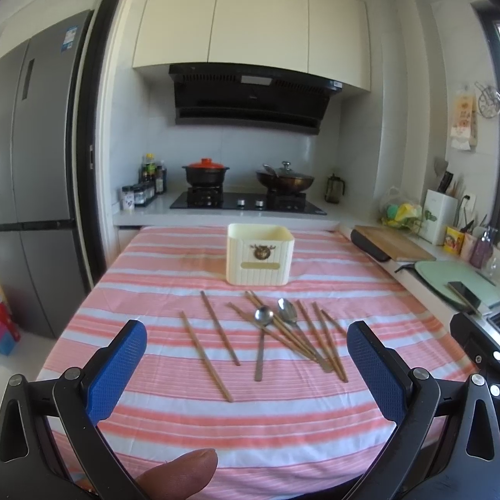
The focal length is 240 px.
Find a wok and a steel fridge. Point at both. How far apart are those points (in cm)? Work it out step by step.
Wok: pixel (287, 181), depth ≈ 111.3 cm
Steel fridge: pixel (46, 268), depth ≈ 90.4 cm
Difference in the image plane ≈ 130.2 cm
Depth difference = 111.3 - 90.4 = 20.9 cm
Total distance = sqrt(difference in the image plane^2 + depth difference^2) = sqrt(130.2^2 + 20.9^2) = 131.9 cm
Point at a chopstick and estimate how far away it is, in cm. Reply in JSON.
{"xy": [191, 332], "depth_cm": 42.5}
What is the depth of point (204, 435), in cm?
23.8
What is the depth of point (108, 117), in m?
0.718
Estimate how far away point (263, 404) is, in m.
0.293
